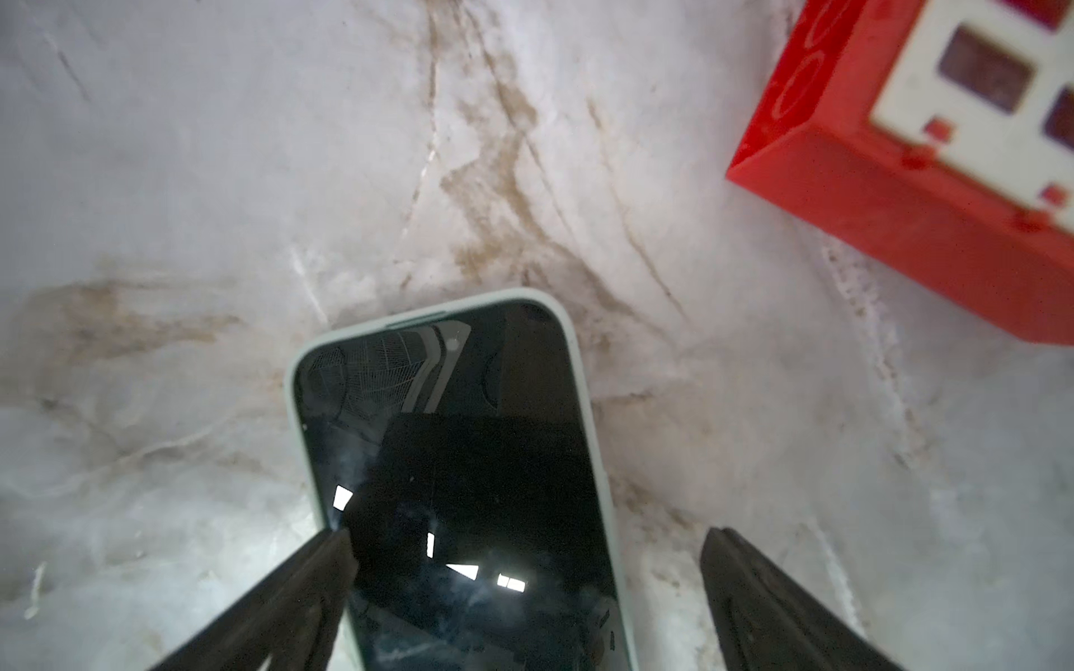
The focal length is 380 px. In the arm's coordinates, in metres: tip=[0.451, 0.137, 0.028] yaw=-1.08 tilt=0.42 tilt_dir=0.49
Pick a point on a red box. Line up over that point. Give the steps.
Red box: pixel (907, 192)
Where the gripper would land: (532, 541)
Gap right in the picture ~ 0.073 m
Gap up in the picture ~ 0.078 m
Picture right, in the arm's axes = (cos(yaw), sin(yaw)) = (cos(-1.08), sin(-1.08)) = (0.471, -0.882)
Picture up, in the arm's axes = (-sin(yaw), cos(yaw)) = (0.882, 0.471)
Move = gap right * picture right + gap up * picture up = 0.073 * (0.471, -0.882) + 0.078 * (0.882, 0.471) = (0.103, -0.028) m
Target = tip + move = (0.451, 0.137) + (0.103, -0.028) = (0.554, 0.109) m
Length of the move = sqrt(0.103**2 + (-0.028)**2) = 0.107 m
Already lined up (within 0.02 m)? 0.107 >= 0.02, so no
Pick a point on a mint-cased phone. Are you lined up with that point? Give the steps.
Mint-cased phone: pixel (465, 494)
Where the gripper would land: (532, 541)
Gap right in the picture ~ -0.018 m
Gap up in the picture ~ 0.012 m
Picture right, in the arm's axes = (cos(yaw), sin(yaw)) = (cos(-1.08), sin(-1.08)) = (0.471, -0.882)
Picture up, in the arm's axes = (-sin(yaw), cos(yaw)) = (0.882, 0.471)
Move = gap right * picture right + gap up * picture up = -0.018 * (0.471, -0.882) + 0.012 * (0.882, 0.471) = (0.002, 0.022) m
Target = tip + move = (0.451, 0.137) + (0.002, 0.022) = (0.453, 0.159) m
Length of the move = sqrt(0.002**2 + 0.022**2) = 0.022 m
Lined up (within 0.02 m)? 0.022 >= 0.02, so no
